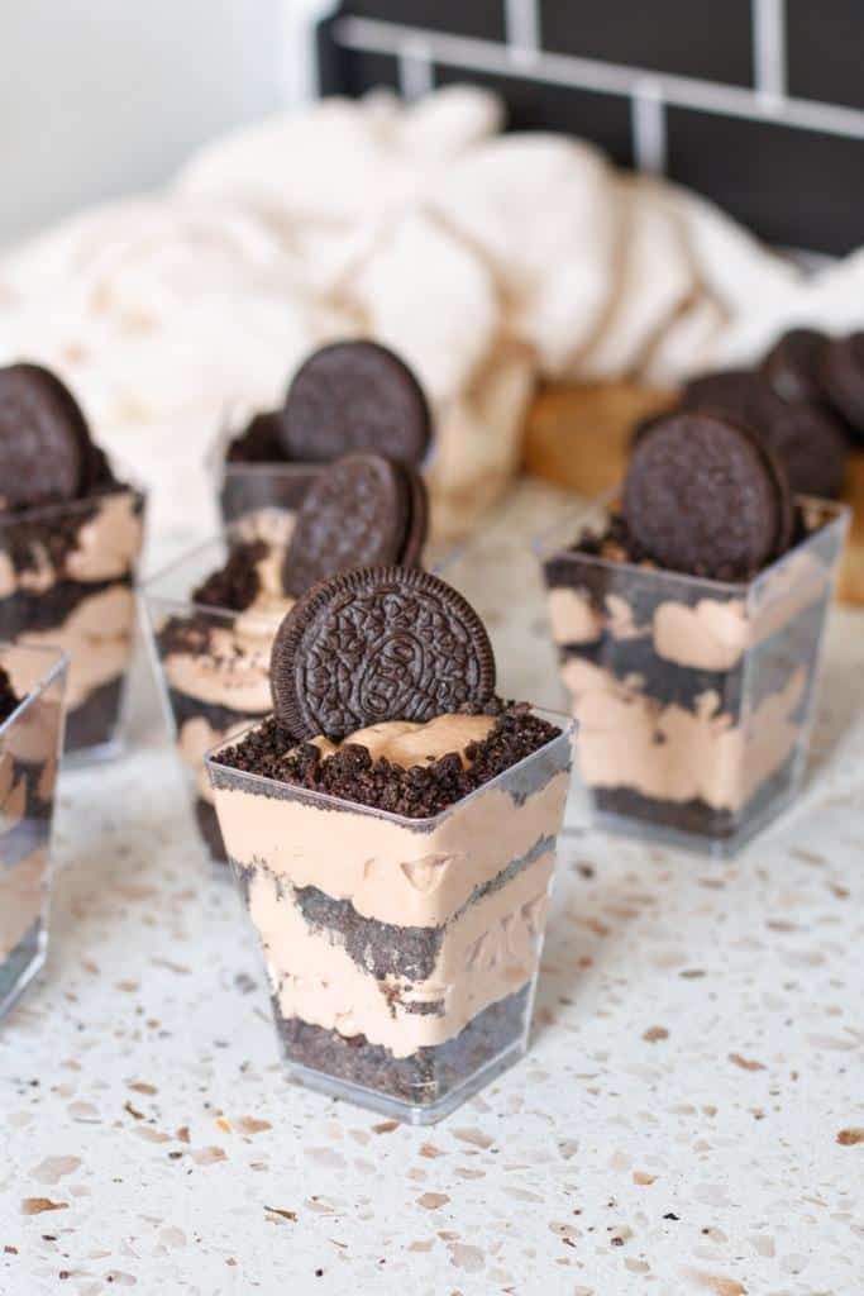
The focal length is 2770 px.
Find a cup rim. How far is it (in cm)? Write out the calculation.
Position in the image: (375, 810)
Opposite edges: (209, 771), (572, 743)
Span in the image = √((572 − 209)² + (771 − 743)²) = 364 px
Physical span ≈ 7.1 cm
Depth = focal length × physical span / span in the image = 2770 × 7.1 / 364 = 54.0 cm
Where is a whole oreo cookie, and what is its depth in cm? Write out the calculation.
Position in the image: (377, 654)
Opposite edges: (271, 672), (486, 634)
Span in the image = √((486 − 271)² + (672 − 634)²) = 218 px
Physical span ≈ 4.4 cm
Depth = focal length × physical span / span in the image = 2770 × 4.4 / 218 = 55.9 cm
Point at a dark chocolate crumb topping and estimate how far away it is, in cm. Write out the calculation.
Position in the image: (387, 776)
Opposite edges: (222, 763), (558, 733)
Span in the image = √((558 − 222)² + (763 − 733)²) = 337 px
Physical span ≈ 6.6 cm
Depth = focal length × physical span / span in the image = 2770 × 6.6 / 337 = 54.2 cm
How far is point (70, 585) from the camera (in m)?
0.708
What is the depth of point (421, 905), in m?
0.531
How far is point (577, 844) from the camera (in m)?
0.673
